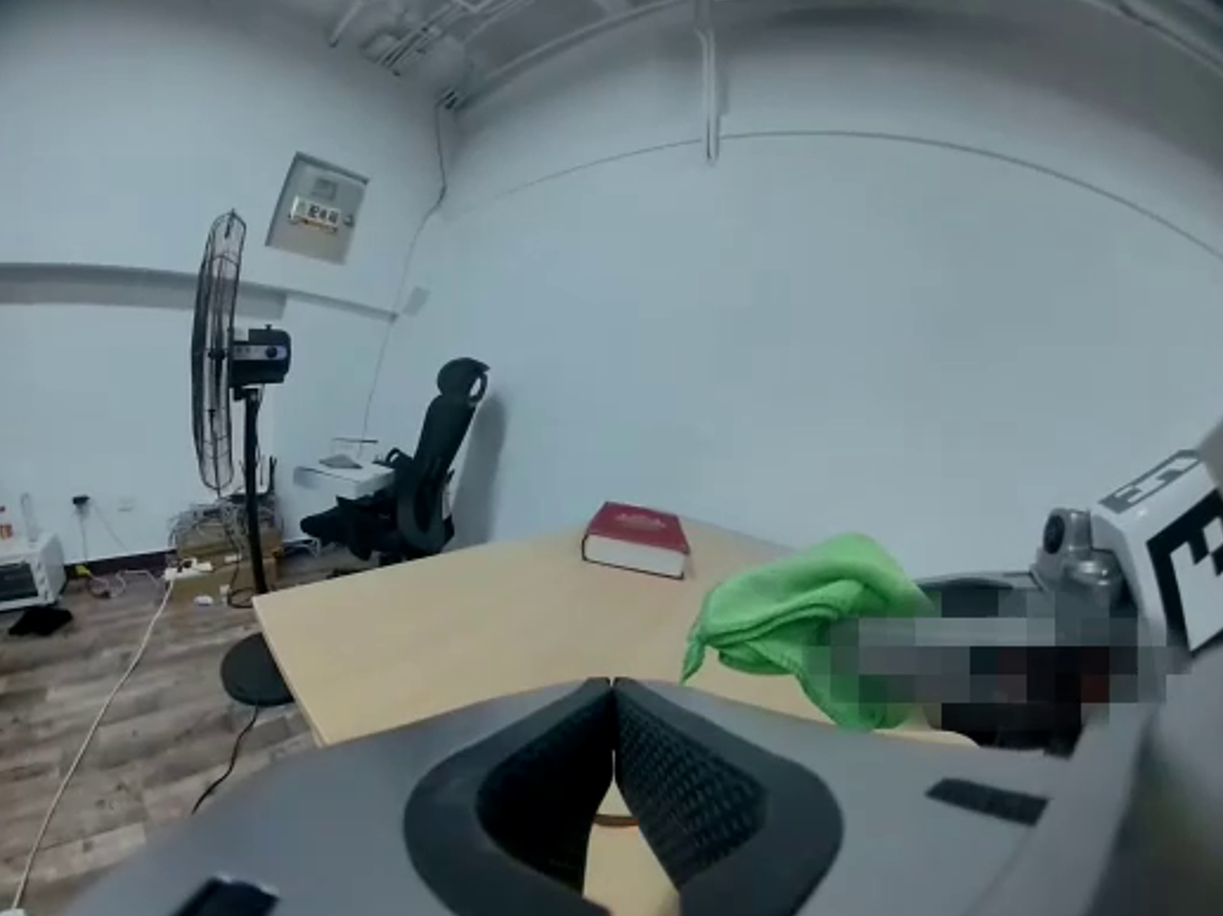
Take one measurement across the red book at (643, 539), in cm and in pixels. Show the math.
Actual size ≈ 17.1 cm
Opposite edges: (587, 529), (687, 548)
Apparent size = √((687 - 587)² + (548 - 529)²) = 102 px
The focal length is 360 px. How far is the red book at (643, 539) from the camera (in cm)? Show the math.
Depth = focal length · actual size / apparent size = 360 · 17.1 / 102 = 60.4 cm
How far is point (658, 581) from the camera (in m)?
0.560
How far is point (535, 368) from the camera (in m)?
1.450
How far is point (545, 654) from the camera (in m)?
0.334
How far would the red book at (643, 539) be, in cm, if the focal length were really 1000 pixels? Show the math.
Depth = focal length · actual size / apparent size = 1000 · 17.1 / 102 = 167.6 cm
